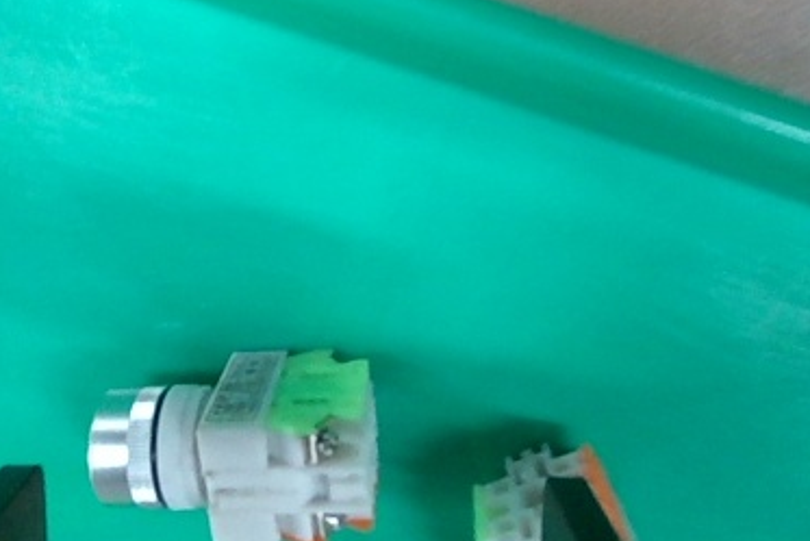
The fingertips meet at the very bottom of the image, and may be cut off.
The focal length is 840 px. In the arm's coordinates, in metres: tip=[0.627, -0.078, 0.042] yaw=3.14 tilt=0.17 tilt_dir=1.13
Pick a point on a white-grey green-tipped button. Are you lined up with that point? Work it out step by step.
White-grey green-tipped button: pixel (244, 453)
Spot straight below the gripper: (300, 499)
Gap right in the picture ≈ -0.011 m
Gap up in the picture ≈ 0.010 m
Picture right, in the arm's axes = (cos(yaw), sin(yaw)) = (cos(3.14), sin(3.14)) = (-1.000, 0.002)
Picture up, in the arm's axes = (-sin(yaw), cos(yaw)) = (-0.002, -1.000)
Move = gap right × picture right + gap up × picture up = -0.011 × (-1.000, 0.002) + 0.010 × (-0.002, -1.000) = (0.011, -0.010) m
New position = tip + move = (0.627, -0.078) + (0.011, -0.010) = (0.638, -0.088) m
Distance to move = √(0.011² + (-0.010)²) = 0.015 m
Lined up (within 0.02 m)? 0.015 < 0.02, so yes
